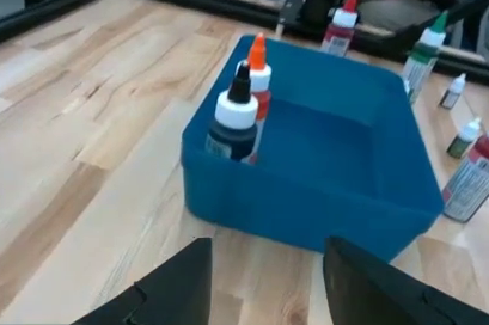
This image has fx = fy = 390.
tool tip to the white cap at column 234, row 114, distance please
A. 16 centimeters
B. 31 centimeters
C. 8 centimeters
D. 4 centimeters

A

